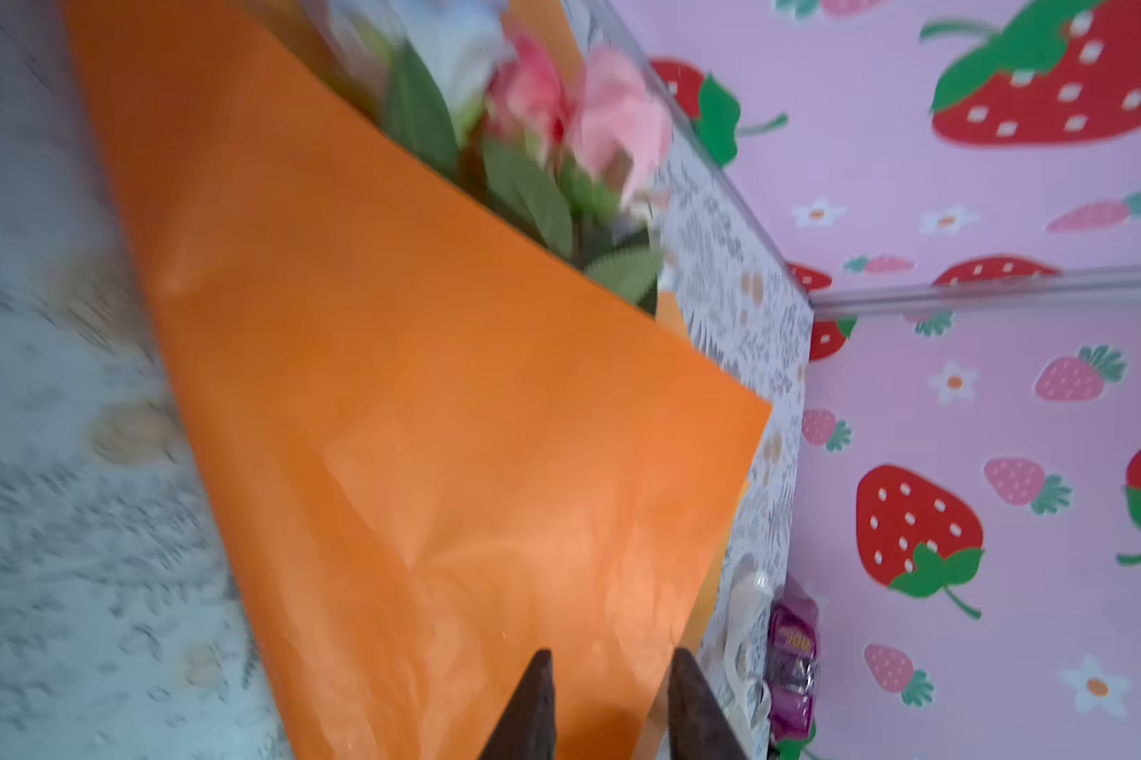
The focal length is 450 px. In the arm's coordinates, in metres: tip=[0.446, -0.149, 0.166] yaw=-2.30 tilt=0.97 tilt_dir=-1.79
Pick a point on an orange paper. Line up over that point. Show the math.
Orange paper: pixel (473, 453)
Spot straight below the gripper: (343, 543)
Offset right in the image ~ 0.044 m
Offset up in the image ~ 0.029 m
Image right, in the arm's axes = (cos(yaw), sin(yaw)) = (cos(-2.30), sin(-2.30)) = (-0.666, -0.746)
Image up, in the arm's axes = (-sin(yaw), cos(yaw)) = (0.746, -0.666)
Move = offset right * image right + offset up * image up = 0.044 * (-0.666, -0.746) + 0.029 * (0.746, -0.666) = (-0.008, -0.052) m
Target = tip + move = (0.446, -0.149) + (-0.008, -0.052) = (0.438, -0.201) m
Distance to move = sqrt((-0.008)**2 + (-0.052)**2) = 0.053 m
Lined up before moving (within 0.02 m)? 0.053 >= 0.02, so no
